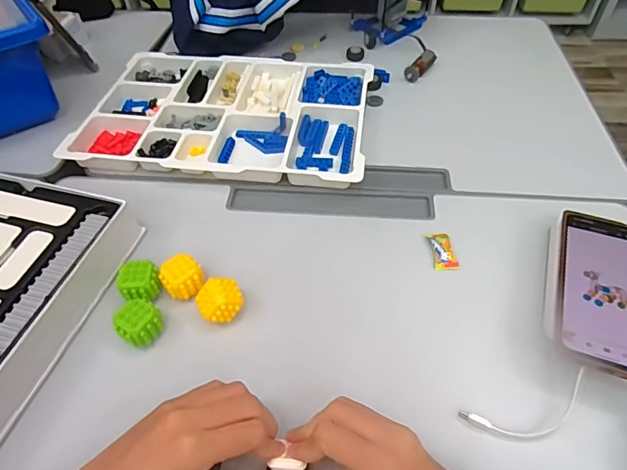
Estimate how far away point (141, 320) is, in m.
0.390
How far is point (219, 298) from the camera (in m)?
0.403
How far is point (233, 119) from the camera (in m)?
0.605
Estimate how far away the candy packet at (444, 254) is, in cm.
46.9
